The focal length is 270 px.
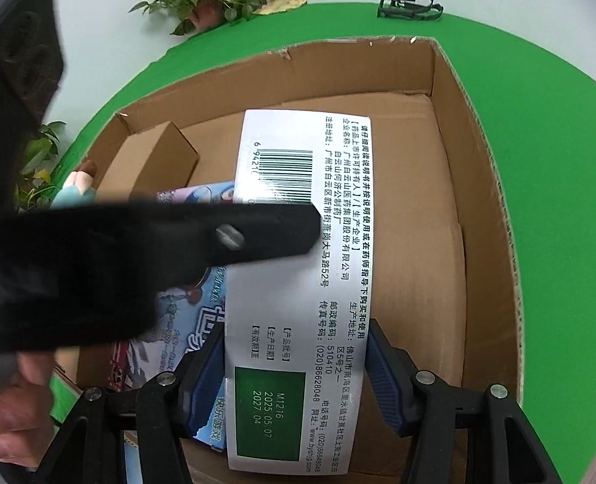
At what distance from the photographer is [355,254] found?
0.096 m

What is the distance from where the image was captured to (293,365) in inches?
3.61

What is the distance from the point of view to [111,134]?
0.276 meters

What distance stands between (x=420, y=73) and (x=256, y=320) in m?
0.210

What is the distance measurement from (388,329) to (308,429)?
0.060 meters

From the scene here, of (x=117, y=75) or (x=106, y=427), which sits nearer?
(x=106, y=427)

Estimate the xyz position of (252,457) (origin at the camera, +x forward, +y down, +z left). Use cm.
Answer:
(8.5, 9.1, 1.9)

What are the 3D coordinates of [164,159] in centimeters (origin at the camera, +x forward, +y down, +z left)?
(20.1, -7.2, 11.3)

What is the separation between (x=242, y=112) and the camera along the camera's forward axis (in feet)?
0.812

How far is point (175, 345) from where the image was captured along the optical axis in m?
0.144

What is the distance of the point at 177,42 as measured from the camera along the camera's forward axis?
743 millimetres

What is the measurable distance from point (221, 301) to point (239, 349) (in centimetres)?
5.5

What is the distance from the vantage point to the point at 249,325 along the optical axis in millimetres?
94

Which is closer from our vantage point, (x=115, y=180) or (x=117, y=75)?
(x=115, y=180)

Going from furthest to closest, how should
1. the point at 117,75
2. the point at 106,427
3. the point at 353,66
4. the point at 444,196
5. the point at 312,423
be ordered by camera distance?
the point at 117,75
the point at 353,66
the point at 444,196
the point at 312,423
the point at 106,427

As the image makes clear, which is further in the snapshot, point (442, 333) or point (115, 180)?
point (115, 180)

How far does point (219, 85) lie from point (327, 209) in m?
0.206

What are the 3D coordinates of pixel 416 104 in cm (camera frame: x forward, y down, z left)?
(18.2, -11.3, -9.6)

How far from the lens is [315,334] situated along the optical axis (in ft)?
0.305

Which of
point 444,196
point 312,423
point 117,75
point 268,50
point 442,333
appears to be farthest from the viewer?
point 117,75

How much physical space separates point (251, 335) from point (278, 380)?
0.020m

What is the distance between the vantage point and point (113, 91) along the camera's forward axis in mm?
682

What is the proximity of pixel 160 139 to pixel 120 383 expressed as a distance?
19.9 cm
